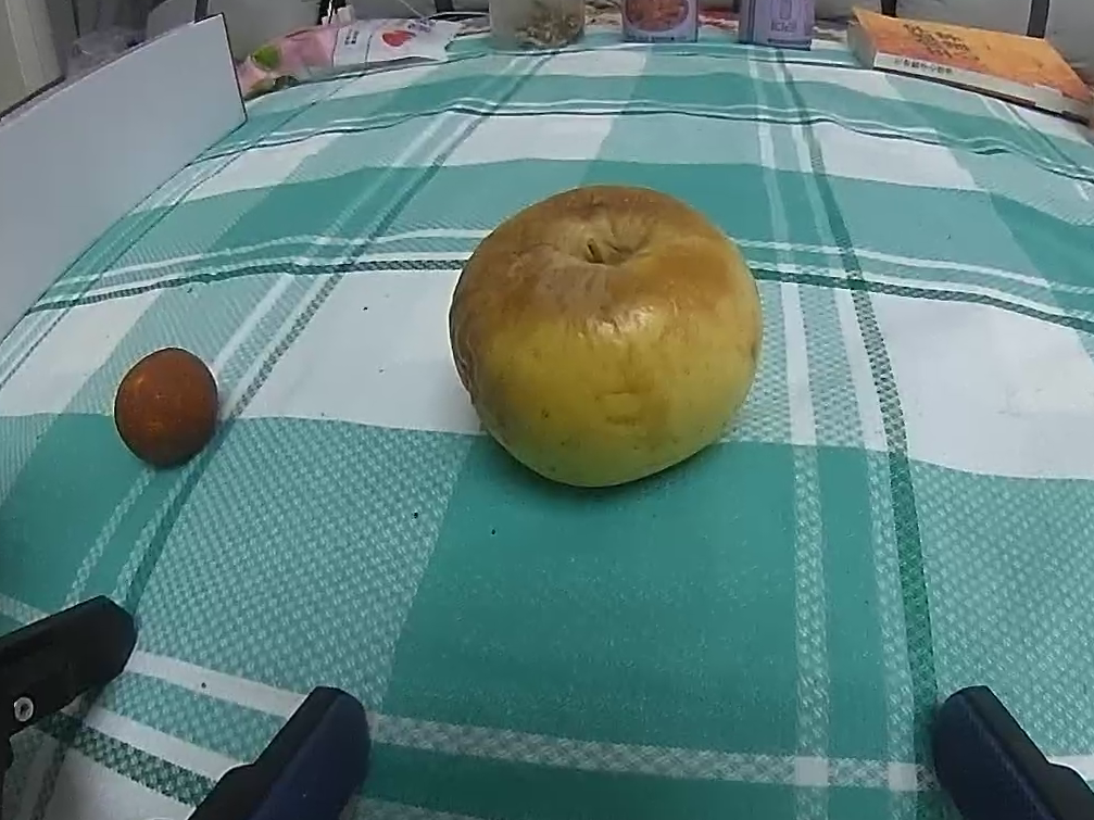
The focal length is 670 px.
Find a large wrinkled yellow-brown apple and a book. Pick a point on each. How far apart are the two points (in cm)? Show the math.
Large wrinkled yellow-brown apple: at (606, 335), depth ≈ 10.8 cm
Book: at (970, 55), depth ≈ 41.3 cm
Difference in the image plane ≈ 43.6 cm
Depth difference = 41.3 - 10.8 = 30.5 cm
Straight-line distance = sqrt(difference in the image plane^2 + depth difference^2) = sqrt(43.6^2 + 30.5^2) = 53.2 cm
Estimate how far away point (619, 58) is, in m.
0.412
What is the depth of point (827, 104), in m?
0.334
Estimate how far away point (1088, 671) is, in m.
0.111
